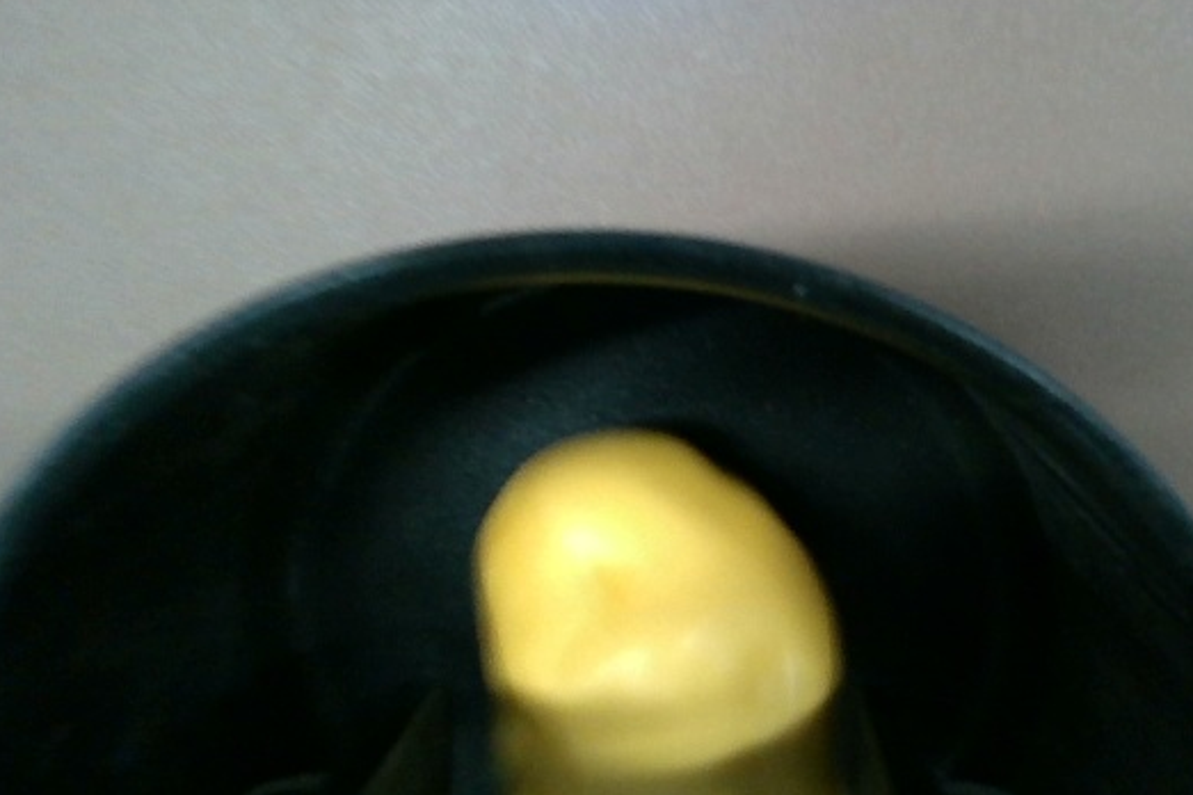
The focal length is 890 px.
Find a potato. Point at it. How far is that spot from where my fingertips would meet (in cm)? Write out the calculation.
Where the fingertips would meet: at (656, 718), depth ≈ 16.4 cm
Potato: at (659, 645), depth ≈ 13.5 cm
Ahead = object depth − fingertip depth = 13.5 − 16.4 = -2.9 cm
Right of the fingertips ≈ 0.2 cm
Down from the fingertips ≈ -2.2 cm
Straight-line distance = √(ahead² + right² + down²) = √((-2.9)² + 0.2² + (-2.2)²) = 3.6 cm
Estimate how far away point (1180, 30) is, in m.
0.161
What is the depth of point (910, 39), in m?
0.163
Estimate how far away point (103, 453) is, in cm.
11.3
